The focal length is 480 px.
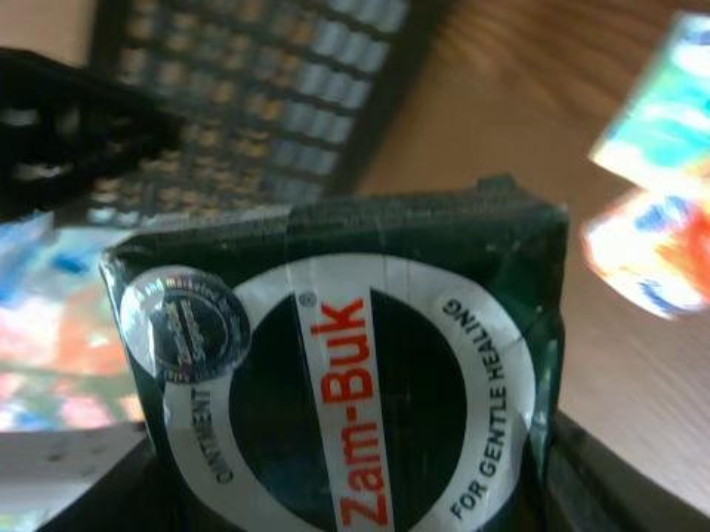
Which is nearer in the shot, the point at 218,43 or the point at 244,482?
the point at 244,482

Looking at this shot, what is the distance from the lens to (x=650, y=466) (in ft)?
0.726

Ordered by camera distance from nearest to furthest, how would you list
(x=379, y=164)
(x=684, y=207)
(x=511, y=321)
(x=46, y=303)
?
(x=511, y=321), (x=684, y=207), (x=379, y=164), (x=46, y=303)

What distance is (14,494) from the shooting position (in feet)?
1.149

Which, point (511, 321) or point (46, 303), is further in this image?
point (46, 303)

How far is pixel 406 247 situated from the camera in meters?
0.064

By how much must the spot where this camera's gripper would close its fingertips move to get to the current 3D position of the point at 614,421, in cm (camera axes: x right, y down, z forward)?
(13.1, 4.2, 14.4)

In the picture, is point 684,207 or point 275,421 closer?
point 275,421

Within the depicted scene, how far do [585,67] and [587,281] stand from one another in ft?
0.429

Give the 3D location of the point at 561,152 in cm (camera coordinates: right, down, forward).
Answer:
(12.5, -6.9, 29.3)

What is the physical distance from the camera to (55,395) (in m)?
1.064

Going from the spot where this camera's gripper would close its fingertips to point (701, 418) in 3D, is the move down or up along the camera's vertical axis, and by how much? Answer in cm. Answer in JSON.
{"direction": "down", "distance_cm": 3.1}

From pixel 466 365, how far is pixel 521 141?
0.289 metres

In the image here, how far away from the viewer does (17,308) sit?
2.964ft

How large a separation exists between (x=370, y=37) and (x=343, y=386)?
1.295 feet

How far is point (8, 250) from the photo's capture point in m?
0.839

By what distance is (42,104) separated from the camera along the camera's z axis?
18.8cm

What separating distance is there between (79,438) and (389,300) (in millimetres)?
436

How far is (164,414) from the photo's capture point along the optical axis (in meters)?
0.069

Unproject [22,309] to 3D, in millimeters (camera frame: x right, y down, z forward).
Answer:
(-649, 85, 909)

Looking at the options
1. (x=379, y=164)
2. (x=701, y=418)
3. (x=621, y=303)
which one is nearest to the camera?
(x=701, y=418)

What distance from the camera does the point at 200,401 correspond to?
0.068 meters

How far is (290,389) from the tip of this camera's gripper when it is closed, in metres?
0.032

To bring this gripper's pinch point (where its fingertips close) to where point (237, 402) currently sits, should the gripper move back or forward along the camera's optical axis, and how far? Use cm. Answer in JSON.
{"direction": "back", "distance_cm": 2.6}

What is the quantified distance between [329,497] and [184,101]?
1.209 ft

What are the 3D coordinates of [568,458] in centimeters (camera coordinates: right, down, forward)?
(3.0, 2.7, 6.7)

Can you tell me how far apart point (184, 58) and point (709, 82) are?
32.6 centimetres
